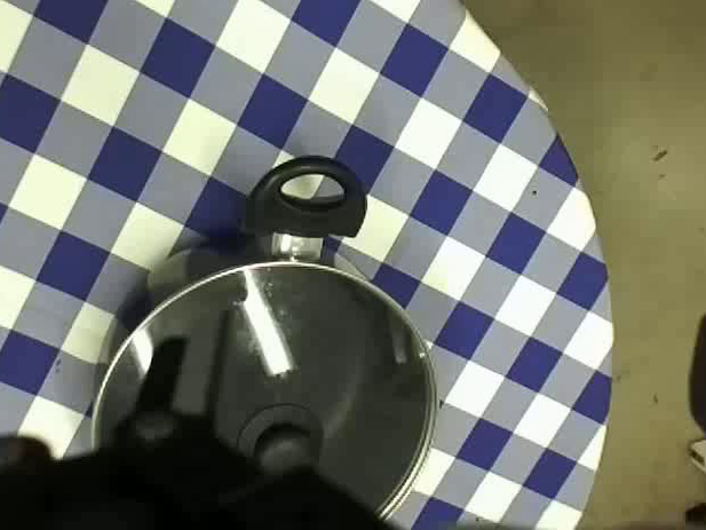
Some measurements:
(1) distance camera the spot at pixel (x=515, y=410)
Tell me briefly.
Solution: Around 77.6 centimeters.
(2) Looking at this photo, what's the depth of the spot at pixel (x=255, y=45)? Tell me briefly.
Solution: Its depth is about 60.7 centimeters.
(3) What is the depth value of the spot at pixel (x=184, y=331)? Tell me briefly.
Solution: Depth: 56.8 centimeters.
(4) Looking at this photo, what's the depth of the spot at pixel (x=124, y=269)? Tell me briefly.
Solution: 63.5 centimeters, roughly.
(5) Quick one: the spot at pixel (x=37, y=480) nearer the lens than the spot at pixel (x=497, y=124)?
Solution: yep
